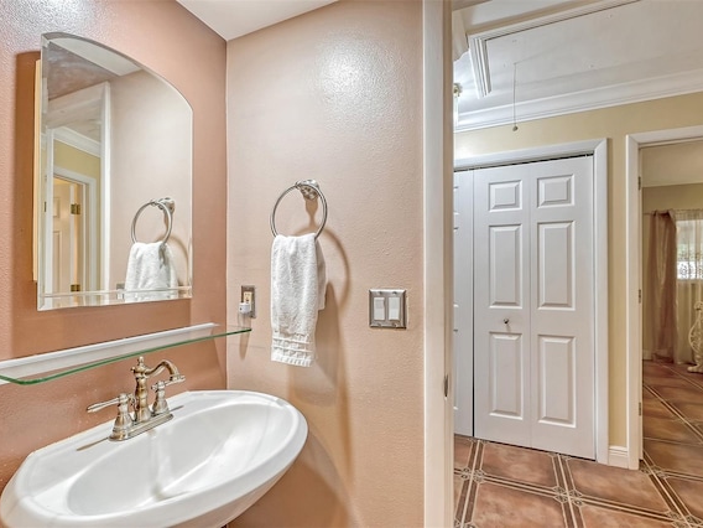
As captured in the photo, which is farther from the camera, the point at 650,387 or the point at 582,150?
the point at 650,387

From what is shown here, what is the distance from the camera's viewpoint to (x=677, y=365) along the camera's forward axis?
4670 millimetres

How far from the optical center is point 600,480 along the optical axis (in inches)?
82.2

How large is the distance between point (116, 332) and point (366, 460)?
0.87m

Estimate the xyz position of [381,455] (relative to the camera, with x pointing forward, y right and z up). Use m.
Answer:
(1.14, 0.10, -0.61)

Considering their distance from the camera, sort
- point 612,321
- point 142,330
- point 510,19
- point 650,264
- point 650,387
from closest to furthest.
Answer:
1. point 142,330
2. point 510,19
3. point 612,321
4. point 650,387
5. point 650,264

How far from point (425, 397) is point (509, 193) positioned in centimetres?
183

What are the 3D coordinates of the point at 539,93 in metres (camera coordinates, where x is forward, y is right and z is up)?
(2.31, 1.20, 1.09)

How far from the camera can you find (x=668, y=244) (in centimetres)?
490

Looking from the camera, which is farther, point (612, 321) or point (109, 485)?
point (612, 321)

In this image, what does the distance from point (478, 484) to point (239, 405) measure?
161cm

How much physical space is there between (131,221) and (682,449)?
352cm

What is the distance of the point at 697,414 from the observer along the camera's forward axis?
3.08 metres

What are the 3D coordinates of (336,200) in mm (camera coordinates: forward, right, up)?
(1205, -54, 216)

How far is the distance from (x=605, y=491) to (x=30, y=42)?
3.04 metres

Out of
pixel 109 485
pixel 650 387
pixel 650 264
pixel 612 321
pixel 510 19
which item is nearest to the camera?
pixel 109 485

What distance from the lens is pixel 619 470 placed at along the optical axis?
218 centimetres

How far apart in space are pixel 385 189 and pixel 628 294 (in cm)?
190

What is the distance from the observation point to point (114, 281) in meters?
1.04

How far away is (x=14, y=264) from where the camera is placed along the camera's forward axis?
811 mm

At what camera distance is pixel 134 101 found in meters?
1.10

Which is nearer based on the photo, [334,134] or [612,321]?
[334,134]

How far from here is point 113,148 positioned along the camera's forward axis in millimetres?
1050
